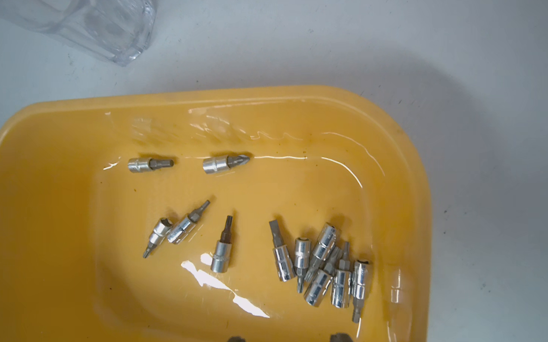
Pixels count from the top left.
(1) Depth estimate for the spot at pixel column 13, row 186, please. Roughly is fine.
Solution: 16 cm
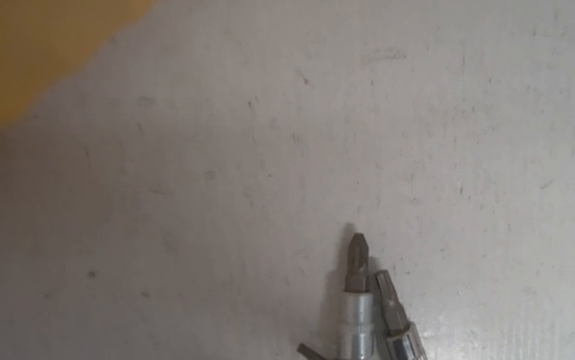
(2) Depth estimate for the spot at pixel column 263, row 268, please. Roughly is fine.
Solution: 11 cm
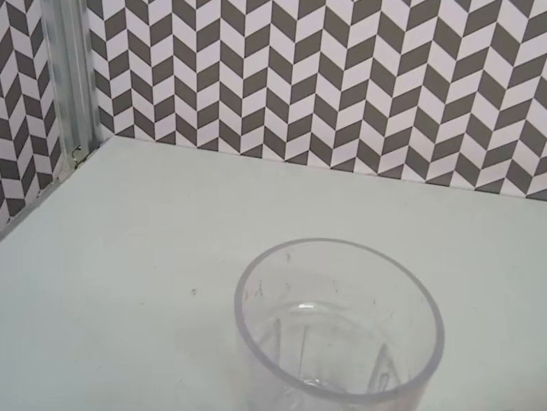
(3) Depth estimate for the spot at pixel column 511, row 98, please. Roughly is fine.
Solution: 46 cm
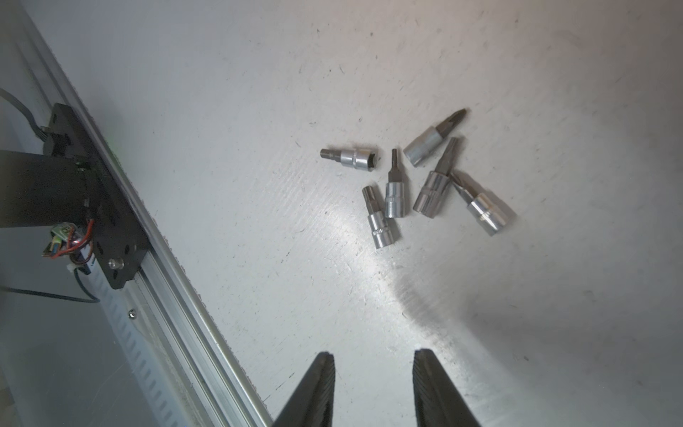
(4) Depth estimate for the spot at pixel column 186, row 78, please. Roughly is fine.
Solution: 19 cm
